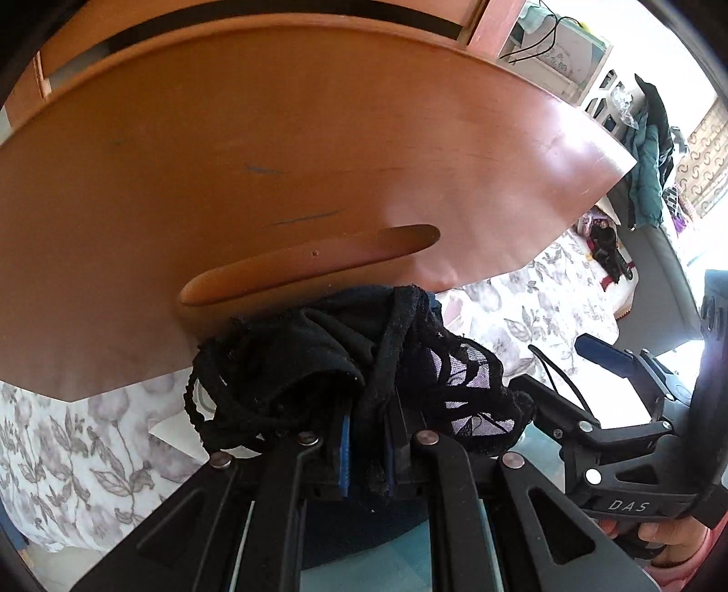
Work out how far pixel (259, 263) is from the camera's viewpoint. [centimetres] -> Around 8.3 cm.
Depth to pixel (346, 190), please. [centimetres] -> Around 6.7 cm.
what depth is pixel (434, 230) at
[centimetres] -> Around 10.5 cm.
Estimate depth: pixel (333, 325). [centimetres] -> Around 11.0 cm.
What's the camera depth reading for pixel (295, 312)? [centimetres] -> Around 11.2 cm.
